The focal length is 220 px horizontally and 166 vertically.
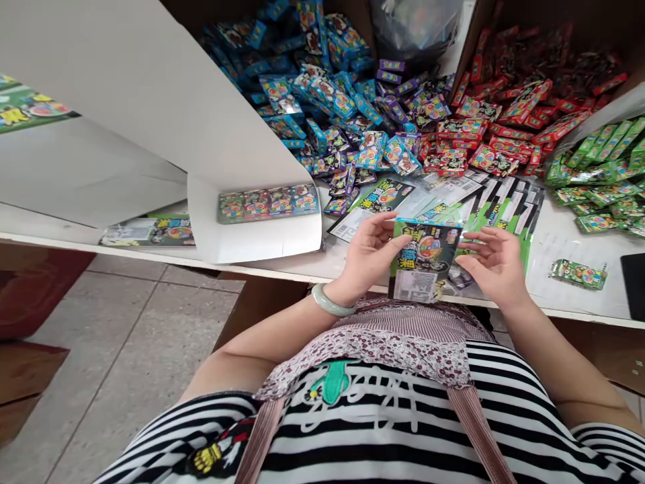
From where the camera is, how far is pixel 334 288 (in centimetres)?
28.3

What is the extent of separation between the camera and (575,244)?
27.1 cm

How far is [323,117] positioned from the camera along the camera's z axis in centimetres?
46.6

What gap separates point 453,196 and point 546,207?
216 mm

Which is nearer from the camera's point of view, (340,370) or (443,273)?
(340,370)

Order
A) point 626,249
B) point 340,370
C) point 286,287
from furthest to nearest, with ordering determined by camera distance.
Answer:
1. point 286,287
2. point 626,249
3. point 340,370

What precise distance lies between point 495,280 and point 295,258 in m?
0.34

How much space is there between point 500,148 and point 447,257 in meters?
0.30

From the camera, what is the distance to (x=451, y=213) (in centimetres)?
32.2

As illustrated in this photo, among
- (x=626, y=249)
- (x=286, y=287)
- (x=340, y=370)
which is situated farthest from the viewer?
(x=286, y=287)

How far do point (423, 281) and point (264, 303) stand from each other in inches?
19.97

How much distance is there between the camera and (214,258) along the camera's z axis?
1.590 feet

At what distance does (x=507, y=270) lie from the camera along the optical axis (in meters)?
0.19

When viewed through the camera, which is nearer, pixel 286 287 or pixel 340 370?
pixel 340 370

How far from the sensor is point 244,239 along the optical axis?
492 mm

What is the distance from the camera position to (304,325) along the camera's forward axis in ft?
0.98

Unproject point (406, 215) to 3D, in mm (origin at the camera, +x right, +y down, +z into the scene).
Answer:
(138, -60, 352)

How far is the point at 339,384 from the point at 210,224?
430mm

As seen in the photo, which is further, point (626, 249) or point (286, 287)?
point (286, 287)

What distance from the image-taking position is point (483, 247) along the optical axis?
0.808ft

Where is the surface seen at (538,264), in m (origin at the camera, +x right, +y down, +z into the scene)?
(0.385, 0.056, 0.293)

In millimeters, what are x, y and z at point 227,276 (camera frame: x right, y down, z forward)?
(-256, 132, 768)

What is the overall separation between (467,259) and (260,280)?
600 millimetres
